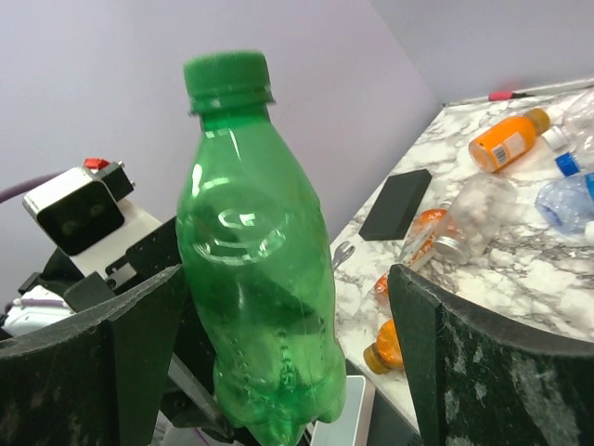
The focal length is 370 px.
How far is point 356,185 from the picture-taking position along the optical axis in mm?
884

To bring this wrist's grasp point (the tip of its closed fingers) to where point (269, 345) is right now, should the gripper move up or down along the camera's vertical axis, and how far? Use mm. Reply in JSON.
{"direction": "down", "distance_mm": 24}

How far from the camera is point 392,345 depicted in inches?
18.59

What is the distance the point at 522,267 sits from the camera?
1.532 feet

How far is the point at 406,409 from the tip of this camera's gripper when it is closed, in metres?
0.394

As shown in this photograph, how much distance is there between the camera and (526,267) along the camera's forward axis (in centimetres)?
46.3

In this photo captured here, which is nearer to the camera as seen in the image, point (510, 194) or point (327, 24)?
point (510, 194)

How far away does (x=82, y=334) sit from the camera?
0.081 metres

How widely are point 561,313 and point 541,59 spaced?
486mm

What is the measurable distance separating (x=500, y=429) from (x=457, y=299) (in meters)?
0.038

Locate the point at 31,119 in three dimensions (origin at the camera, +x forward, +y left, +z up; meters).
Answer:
(0.614, 0.459, 0.181)

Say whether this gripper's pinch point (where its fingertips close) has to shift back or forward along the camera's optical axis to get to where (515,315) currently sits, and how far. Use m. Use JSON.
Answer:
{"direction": "forward", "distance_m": 0.284}

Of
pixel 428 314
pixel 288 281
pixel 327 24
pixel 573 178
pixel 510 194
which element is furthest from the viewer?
pixel 327 24

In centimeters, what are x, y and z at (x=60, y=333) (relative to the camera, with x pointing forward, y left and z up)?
(8.2, 5.5, -2.5)

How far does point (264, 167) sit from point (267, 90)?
0.027 metres

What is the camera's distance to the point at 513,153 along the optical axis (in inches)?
22.74

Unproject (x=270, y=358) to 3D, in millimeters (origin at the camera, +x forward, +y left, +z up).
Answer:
(135, 11, -49)

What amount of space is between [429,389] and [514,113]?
732 mm

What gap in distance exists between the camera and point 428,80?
89.3cm

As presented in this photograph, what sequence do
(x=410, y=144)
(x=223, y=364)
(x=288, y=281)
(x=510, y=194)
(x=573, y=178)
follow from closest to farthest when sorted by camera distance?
(x=288, y=281) → (x=223, y=364) → (x=573, y=178) → (x=510, y=194) → (x=410, y=144)

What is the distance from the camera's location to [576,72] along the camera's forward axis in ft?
2.024

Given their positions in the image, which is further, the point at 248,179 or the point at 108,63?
the point at 108,63

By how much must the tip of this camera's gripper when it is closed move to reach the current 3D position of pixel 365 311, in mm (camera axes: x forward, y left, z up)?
(466, -116, -126)

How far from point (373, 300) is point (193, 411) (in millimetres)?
463

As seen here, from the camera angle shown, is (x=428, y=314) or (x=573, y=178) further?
(x=573, y=178)

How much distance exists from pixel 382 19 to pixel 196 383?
89.0cm

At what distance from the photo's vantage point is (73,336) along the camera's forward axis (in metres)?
0.080
